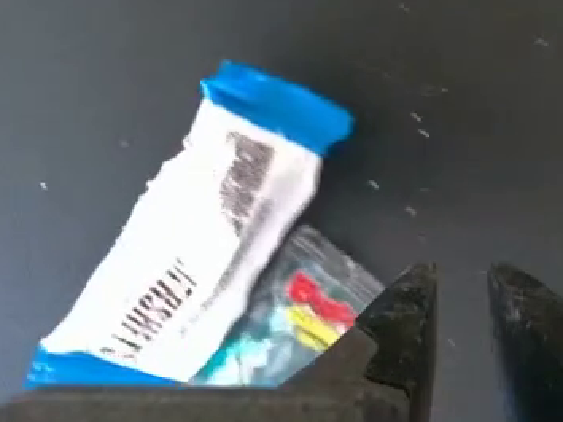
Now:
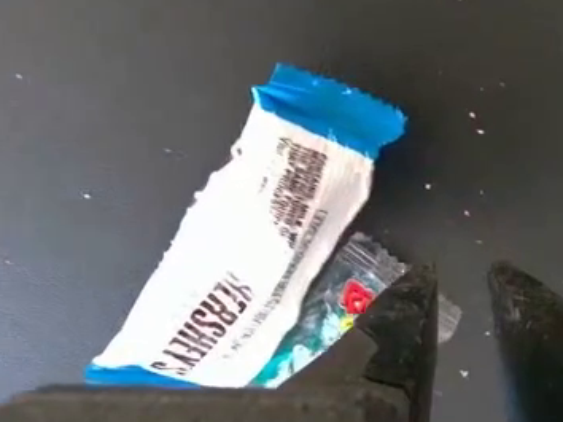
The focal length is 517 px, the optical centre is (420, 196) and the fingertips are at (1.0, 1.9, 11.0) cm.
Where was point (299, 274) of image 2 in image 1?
[247, 263]
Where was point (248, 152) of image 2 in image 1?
[198, 143]
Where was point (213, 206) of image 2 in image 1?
[165, 195]
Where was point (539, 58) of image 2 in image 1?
[479, 66]
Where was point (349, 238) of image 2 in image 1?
[296, 230]
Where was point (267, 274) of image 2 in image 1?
[215, 263]
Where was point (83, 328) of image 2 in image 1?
[31, 312]
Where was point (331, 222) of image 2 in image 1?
[278, 214]
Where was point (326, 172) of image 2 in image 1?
[273, 166]
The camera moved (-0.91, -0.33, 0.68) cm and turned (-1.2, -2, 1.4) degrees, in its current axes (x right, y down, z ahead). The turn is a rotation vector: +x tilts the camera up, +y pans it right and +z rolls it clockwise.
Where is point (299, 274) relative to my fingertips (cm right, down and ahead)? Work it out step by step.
Match in image 1: (247, 263)
Lens distortion: small
With the camera's turn undone = (247, 263) rotated by (1.2, 2, -1.4) degrees = (269, 255)
Parallax in x = 269 - 299 = -30 px
Pixels from centre = 269 - 420 = -151 px
Depth = (focal length × move right - pixels from centre × move ahead) / parallax = (517 × (-0.91) - (-151) × 0.68) / (-30) = (-470.47 - (-102.68)) / (-30) = -367.79 / (-30) = 12.3 cm
Right of the camera = (x - centre x) × depth / focal length = (299 - 420) × 12.3 / 517 = -2.9 cm
Down from the camera = (y - centre y) × depth / focal length = (274 - 196) × 12.3 / 517 = 1.9 cm
From the fingertips = (right, down, depth) - fingertips = (-2.9, 1.9, 12.3) - (1.0, 1.9, 11.0) = (-3.9, 0.0, 1.3) cm
Would the fingertips close on that exact spot? maybe
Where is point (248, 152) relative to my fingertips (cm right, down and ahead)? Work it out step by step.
Match in image 1: (198, 143)
Lens distortion: small
With the camera's turn undone = (198, 143) rotated by (1.2, 2, -1.4) degrees = (217, 138)
Parallax in x = 217 - 248 = -31 px
Pixels from centre = 217 - 420 = -203 px
Depth = (focal length × move right - pixels from centre × move ahead) / parallax = (517 × (-0.91) - (-203) × 0.68) / (-31) = (-470.47 - (-138.04)) / (-31) = -332.43 / (-31) = 10.7 cm
Right of the camera = (x - centre x) × depth / focal length = (248 - 420) × 10.7 / 517 = -3.6 cm
Down from the camera = (y - centre y) × depth / focal length = (152 - 196) × 10.7 / 517 = -0.9 cm
From the fingertips = (right, down, depth) - fingertips = (-3.6, -0.9, 10.7) - (1.0, 1.9, 11.0) = (-4.6, -2.8, -0.3) cm
Would the fingertips close on that exact spot? no
